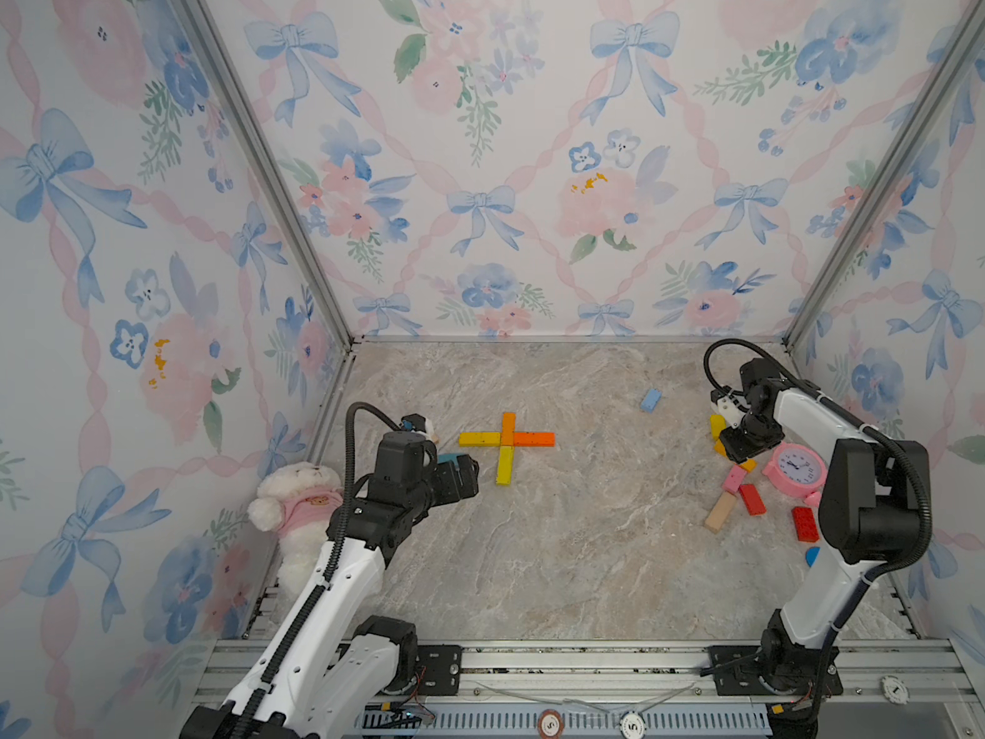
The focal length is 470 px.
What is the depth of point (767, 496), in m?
0.956
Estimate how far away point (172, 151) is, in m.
0.679
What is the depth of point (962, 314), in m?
0.763
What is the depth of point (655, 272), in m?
1.110
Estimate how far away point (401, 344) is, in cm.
121.8
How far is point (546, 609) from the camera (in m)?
0.819
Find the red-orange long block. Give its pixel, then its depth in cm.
(520, 438), 102.2 cm
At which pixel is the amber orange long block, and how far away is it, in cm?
(510, 427), 104.8 cm
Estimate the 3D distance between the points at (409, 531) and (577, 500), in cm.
42.7
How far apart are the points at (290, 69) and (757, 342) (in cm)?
116.7
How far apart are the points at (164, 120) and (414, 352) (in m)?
0.645
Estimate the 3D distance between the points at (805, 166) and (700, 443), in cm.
59.2
